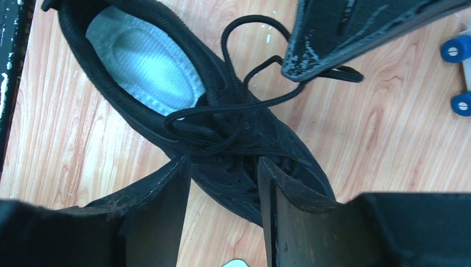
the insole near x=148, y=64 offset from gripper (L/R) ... Left: 6 cm
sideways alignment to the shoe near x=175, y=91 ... Left: 4 cm
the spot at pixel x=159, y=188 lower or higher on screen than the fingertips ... Lower
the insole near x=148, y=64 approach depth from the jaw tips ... 8 cm
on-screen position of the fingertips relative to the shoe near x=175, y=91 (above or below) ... Below
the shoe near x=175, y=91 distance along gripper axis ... 7 cm
